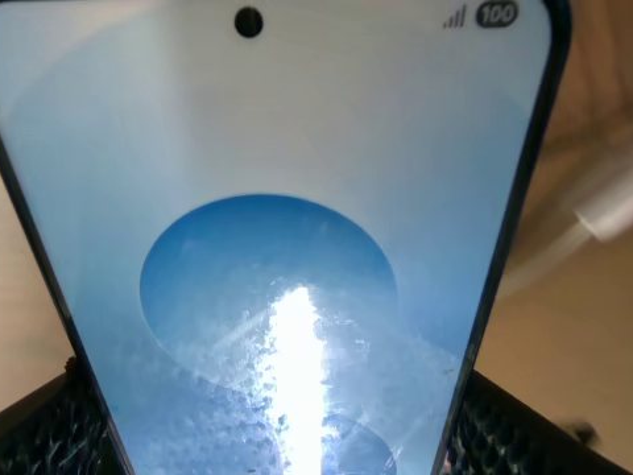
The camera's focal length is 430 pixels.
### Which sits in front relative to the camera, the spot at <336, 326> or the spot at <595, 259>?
The spot at <336, 326>.

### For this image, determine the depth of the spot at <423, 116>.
6.1 centimetres.

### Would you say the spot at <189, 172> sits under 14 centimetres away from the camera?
Yes.

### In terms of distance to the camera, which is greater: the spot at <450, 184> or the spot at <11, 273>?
The spot at <11, 273>.

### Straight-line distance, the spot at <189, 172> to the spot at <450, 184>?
3.9 centimetres.

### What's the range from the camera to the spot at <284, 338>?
7.9 centimetres.

